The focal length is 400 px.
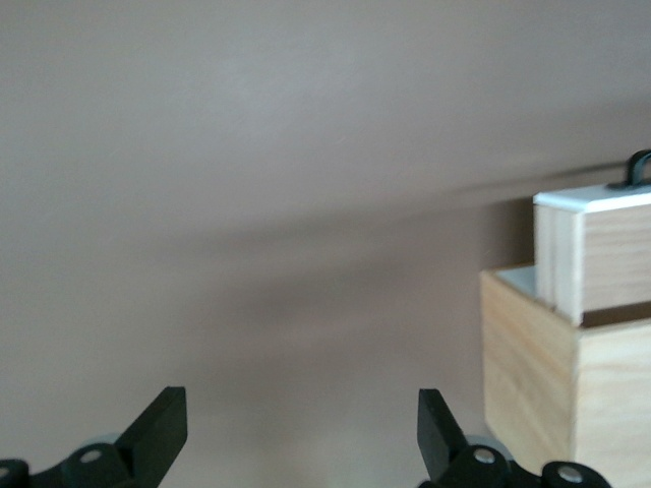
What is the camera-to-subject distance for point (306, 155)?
49.2 centimetres

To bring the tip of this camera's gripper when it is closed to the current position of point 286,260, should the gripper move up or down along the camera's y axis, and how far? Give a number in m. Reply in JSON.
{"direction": "up", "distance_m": 0.046}

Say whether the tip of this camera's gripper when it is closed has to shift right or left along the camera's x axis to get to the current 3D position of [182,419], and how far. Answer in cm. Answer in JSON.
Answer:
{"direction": "left", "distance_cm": 4.4}

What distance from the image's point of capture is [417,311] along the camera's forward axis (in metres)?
0.564

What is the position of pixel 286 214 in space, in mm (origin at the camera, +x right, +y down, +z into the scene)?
(-54, -44, 509)

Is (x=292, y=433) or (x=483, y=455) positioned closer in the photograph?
(x=483, y=455)

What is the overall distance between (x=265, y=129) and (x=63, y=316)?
36.4cm

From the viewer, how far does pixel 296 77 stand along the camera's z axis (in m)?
0.467

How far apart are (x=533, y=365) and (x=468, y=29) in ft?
1.331

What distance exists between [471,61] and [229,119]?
30.4cm

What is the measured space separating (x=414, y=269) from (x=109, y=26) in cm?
47.0

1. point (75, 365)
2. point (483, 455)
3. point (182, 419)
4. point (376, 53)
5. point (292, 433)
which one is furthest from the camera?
point (292, 433)

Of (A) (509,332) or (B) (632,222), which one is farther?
(A) (509,332)

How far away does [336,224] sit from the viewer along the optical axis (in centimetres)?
51.9

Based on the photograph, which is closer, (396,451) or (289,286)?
(289,286)

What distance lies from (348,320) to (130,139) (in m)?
0.363

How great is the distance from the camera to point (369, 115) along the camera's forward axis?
48.6 cm

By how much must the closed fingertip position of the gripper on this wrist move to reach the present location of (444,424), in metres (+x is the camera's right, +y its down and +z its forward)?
(0.046, -0.008, -0.043)

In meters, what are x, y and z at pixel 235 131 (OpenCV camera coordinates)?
(-0.113, -0.141, 0.476)

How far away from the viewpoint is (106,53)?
0.441 m

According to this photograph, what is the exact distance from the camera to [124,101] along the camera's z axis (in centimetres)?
45.6

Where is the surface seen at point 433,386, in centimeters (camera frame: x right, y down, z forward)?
(16.0, 21.1, 59.9)

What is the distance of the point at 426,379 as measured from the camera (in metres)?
0.594

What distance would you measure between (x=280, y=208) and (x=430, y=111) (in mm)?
226

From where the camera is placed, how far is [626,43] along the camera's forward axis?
0.492m

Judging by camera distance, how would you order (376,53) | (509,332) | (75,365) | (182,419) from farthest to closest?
(75,365) > (509,332) > (376,53) > (182,419)

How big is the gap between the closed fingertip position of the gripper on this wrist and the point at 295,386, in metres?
0.436
